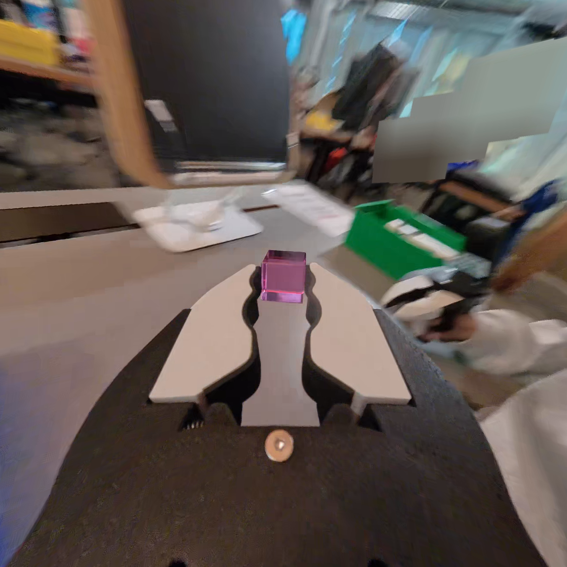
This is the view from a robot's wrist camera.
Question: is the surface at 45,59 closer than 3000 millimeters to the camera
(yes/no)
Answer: Yes.

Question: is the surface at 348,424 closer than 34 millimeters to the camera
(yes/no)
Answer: No.

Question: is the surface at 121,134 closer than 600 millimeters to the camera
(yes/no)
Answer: Yes.

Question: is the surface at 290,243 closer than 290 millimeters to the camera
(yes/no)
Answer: No.

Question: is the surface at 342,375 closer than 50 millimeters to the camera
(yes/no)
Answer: No.

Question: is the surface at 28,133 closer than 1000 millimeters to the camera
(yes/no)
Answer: No.

